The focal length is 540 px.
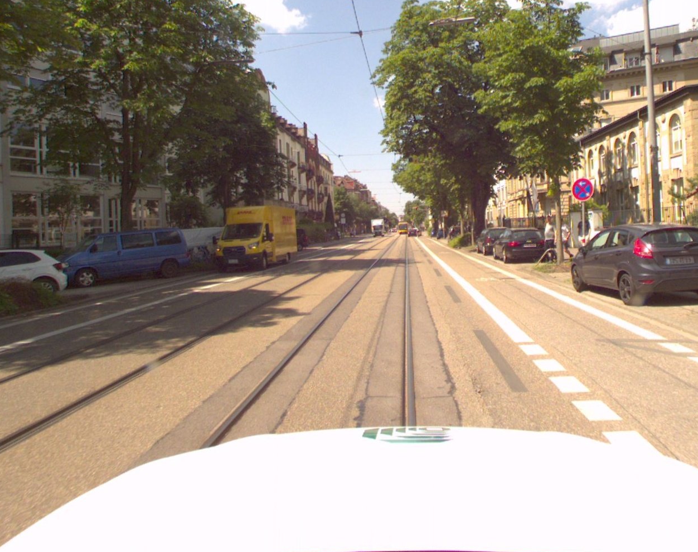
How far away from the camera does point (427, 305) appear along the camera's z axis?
34.2ft

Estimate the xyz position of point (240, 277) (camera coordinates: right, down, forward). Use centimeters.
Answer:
(-380, -1, 2005)

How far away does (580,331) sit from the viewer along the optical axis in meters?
7.31

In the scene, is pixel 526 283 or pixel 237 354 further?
pixel 526 283

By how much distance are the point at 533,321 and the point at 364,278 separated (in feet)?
29.6

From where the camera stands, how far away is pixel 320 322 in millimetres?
9183

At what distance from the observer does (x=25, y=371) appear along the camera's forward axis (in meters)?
6.90

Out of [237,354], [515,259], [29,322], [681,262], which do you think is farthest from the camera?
[515,259]

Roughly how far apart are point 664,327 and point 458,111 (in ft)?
84.4

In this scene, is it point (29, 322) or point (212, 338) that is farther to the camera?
point (29, 322)

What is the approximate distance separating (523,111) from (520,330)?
12664 millimetres

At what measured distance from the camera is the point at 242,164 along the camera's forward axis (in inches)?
1345

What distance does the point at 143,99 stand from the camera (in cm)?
1918

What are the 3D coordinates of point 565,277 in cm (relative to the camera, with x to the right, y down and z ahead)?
(605, 5, 1453)

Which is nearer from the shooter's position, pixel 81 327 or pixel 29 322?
pixel 81 327

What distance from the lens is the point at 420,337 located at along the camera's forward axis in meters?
7.44

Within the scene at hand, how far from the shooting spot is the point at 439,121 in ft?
118

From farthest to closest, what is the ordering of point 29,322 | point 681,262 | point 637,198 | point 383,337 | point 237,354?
1. point 637,198
2. point 29,322
3. point 681,262
4. point 383,337
5. point 237,354

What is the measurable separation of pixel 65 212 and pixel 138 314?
19835 mm

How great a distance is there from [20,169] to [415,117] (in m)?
25.0

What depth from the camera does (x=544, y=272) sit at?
15.9 metres

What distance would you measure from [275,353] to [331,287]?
7422mm

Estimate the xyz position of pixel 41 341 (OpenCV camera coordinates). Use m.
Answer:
(-4.71, 0.96, 9.06)
